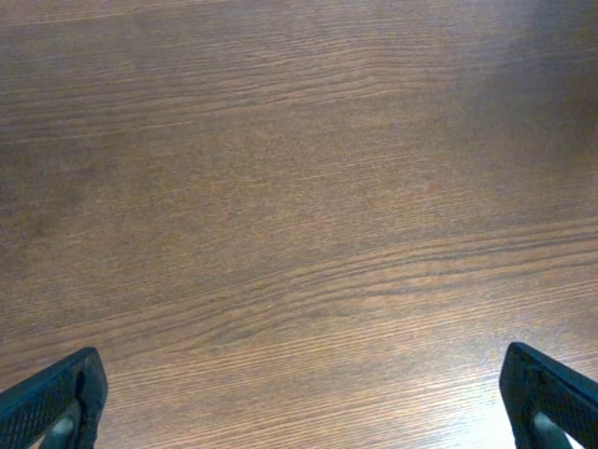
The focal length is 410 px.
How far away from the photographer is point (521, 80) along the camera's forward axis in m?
0.35

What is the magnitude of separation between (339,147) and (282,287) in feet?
0.39

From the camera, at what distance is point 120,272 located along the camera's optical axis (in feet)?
0.96

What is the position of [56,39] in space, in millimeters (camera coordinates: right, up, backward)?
(-197, 151, -330)

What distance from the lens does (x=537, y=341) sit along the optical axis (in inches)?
11.82

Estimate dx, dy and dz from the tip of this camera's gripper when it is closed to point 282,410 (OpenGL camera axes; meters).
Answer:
(-0.012, -0.095, -0.184)

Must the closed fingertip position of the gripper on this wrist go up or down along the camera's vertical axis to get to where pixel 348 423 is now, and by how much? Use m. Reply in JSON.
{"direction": "down", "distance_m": 0.105}

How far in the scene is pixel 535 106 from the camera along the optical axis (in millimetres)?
343

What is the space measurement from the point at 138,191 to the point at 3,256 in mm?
104

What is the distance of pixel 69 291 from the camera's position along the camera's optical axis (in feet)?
0.94

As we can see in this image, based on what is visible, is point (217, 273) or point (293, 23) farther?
point (293, 23)

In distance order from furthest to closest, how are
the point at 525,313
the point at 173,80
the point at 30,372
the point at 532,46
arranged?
the point at 532,46
the point at 173,80
the point at 525,313
the point at 30,372

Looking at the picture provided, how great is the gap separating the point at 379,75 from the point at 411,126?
0.172 ft

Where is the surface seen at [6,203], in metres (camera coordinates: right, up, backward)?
(-0.215, 0.015, -0.299)

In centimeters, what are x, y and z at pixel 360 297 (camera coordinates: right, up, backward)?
(4.6, -5.4, -29.9)

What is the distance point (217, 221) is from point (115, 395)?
0.14m

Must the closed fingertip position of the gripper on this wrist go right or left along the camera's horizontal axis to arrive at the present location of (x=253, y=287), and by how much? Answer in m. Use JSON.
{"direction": "left", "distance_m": 0.034}

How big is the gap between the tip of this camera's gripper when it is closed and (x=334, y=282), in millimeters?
207

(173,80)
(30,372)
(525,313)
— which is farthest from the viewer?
(173,80)

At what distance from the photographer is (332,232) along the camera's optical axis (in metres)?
0.31

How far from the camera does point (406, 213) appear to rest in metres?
0.32

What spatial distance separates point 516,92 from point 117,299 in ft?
1.19

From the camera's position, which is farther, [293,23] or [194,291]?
[293,23]

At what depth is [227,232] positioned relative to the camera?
0.30 meters

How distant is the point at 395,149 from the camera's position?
32.7 cm

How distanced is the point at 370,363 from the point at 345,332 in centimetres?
2.8

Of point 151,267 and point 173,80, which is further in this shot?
point 173,80
